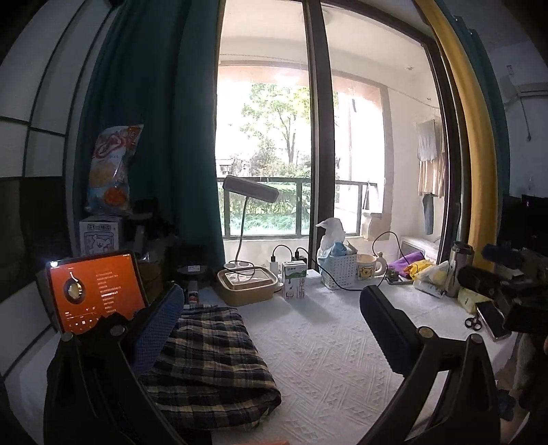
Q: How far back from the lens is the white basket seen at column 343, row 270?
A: 622 millimeters
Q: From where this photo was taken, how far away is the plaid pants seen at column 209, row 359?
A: 285 millimeters
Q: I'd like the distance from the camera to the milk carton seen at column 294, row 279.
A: 579 millimeters
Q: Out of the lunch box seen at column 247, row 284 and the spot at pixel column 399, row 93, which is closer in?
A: The lunch box seen at column 247, row 284
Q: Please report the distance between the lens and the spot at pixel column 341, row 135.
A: 2076 millimeters
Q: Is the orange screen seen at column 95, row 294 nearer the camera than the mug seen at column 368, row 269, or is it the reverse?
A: The orange screen
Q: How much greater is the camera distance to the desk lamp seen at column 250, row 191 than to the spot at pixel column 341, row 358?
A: 224 millimeters
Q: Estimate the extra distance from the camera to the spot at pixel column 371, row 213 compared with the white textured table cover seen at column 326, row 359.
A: 1870 millimeters
